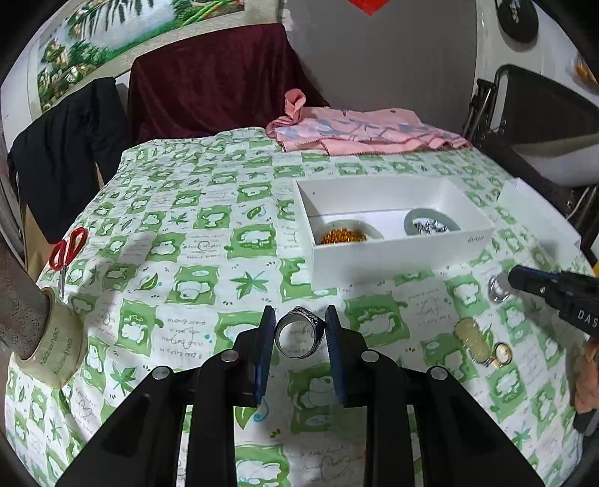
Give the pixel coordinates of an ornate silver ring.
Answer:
(299, 331)

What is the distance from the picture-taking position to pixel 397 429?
44mm

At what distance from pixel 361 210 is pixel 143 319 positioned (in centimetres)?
23.8

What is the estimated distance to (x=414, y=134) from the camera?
0.448 meters

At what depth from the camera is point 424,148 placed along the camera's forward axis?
41.9cm

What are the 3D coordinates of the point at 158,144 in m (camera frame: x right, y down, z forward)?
(-0.361, -0.282, 0.453)

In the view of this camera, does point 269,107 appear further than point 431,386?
Yes

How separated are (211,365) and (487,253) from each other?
0.280m

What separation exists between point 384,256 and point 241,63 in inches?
21.15

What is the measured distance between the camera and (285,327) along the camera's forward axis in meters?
0.124

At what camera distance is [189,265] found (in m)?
0.193

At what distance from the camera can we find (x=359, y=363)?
76 mm

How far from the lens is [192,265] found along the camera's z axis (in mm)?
193

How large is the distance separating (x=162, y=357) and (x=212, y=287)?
2.76 inches

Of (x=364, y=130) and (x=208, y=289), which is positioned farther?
(x=364, y=130)

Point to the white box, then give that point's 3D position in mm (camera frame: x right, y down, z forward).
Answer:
(393,255), at (69, 0, 162)

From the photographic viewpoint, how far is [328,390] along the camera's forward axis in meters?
0.122

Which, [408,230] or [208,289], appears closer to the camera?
[208,289]

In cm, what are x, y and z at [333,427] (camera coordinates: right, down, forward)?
(1.9, 9.9, 10.5)
